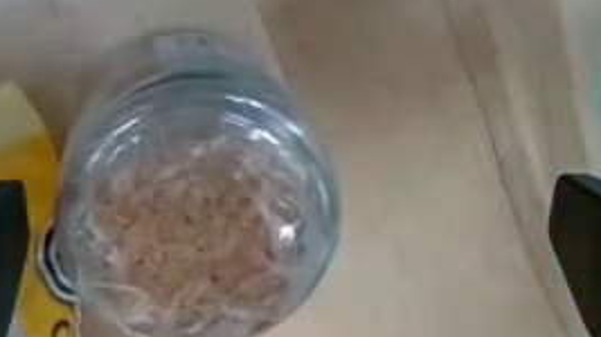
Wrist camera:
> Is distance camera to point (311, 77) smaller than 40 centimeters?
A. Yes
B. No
A.
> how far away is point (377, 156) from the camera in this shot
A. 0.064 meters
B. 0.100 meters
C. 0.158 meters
C.
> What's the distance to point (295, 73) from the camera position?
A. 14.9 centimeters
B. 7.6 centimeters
A.
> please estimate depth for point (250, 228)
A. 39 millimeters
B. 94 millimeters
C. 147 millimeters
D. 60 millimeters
B.
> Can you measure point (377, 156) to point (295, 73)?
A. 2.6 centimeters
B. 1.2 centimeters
A.
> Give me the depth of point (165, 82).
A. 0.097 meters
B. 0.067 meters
A.
